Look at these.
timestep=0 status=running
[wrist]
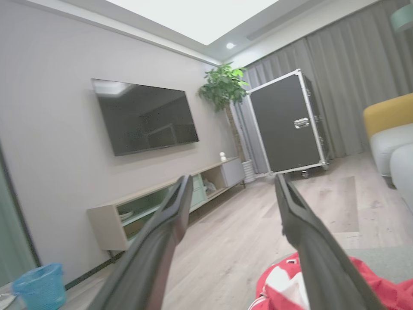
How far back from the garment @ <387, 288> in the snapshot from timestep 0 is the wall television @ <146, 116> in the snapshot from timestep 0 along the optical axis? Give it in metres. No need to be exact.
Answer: 2.2
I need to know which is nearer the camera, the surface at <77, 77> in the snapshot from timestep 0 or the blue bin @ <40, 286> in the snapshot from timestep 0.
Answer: blue bin @ <40, 286> in the snapshot from timestep 0
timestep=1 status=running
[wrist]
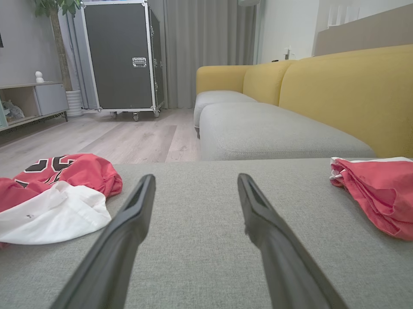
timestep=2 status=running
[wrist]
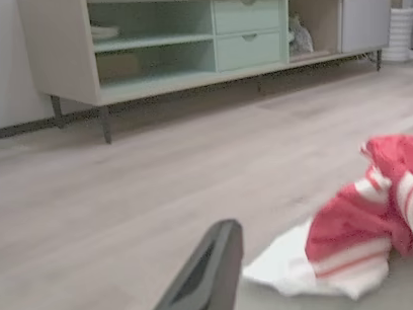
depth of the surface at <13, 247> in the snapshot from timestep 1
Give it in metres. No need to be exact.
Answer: 0.2
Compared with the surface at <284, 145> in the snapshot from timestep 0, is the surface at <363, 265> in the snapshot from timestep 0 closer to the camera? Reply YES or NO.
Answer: YES
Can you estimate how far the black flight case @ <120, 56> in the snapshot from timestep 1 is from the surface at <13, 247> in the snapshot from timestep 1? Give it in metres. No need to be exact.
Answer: 2.6
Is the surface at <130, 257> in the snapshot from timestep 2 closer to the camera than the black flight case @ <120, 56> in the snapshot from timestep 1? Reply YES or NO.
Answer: YES
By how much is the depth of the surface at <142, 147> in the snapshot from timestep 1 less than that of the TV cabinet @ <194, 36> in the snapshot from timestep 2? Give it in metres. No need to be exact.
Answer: 0.4
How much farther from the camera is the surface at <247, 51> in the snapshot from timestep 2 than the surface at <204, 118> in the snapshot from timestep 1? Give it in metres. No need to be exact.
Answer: 0.9
